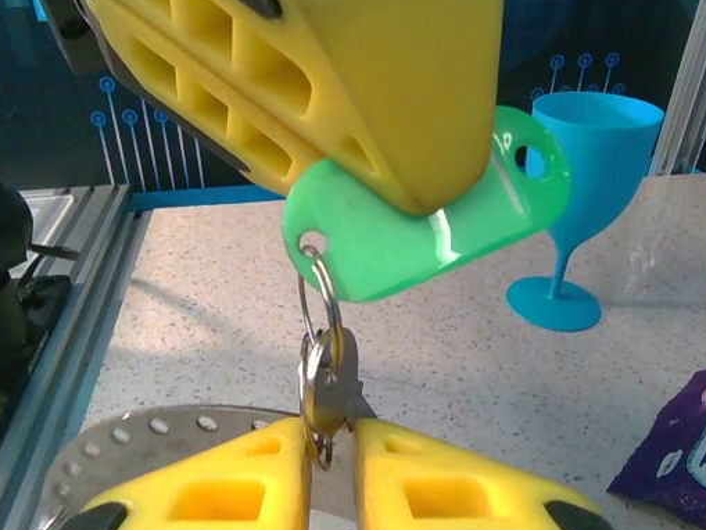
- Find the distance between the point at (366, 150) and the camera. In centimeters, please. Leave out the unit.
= 7.2
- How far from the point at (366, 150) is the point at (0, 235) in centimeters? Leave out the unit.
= 33.5
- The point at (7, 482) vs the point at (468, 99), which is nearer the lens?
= point at (468, 99)
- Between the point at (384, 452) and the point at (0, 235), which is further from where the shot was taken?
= point at (0, 235)
